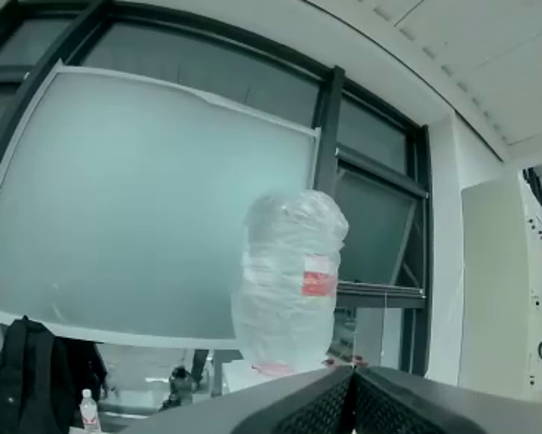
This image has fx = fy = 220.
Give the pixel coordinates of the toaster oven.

I'd need a view that shows the toaster oven, and this one doesn't.

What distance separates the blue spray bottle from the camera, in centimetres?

I don't see the blue spray bottle anywhere in the frame.

distance the bottle near <290, 282> and pixel <252, 92>
Report lengths in centimetres.

~126 centimeters

